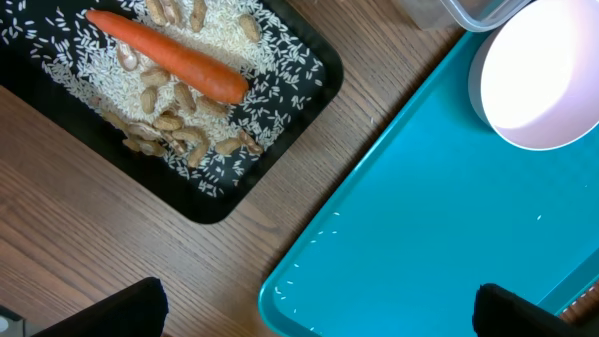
* **vertical end effector jog to the carrot at column 214, row 79 in wrist frame (meters; use signs: + is down):** -0.031
* **horizontal and vertical fingertip correction for the black tray at column 25, row 79 (meters; use signs: + is right and down):** -0.240, -0.031
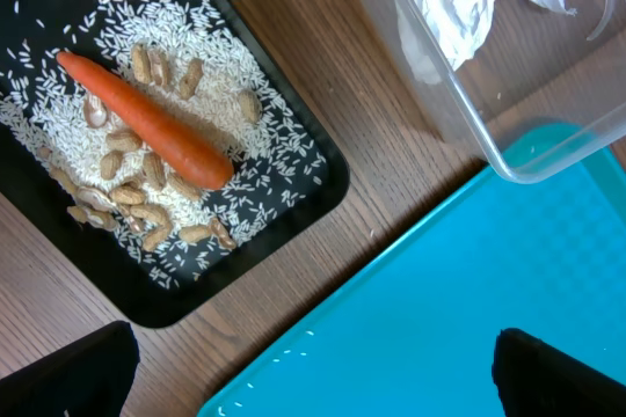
* **vertical end effector jog to the carrot at column 177, row 143 in wrist frame (meters; count down as positive):** -0.003
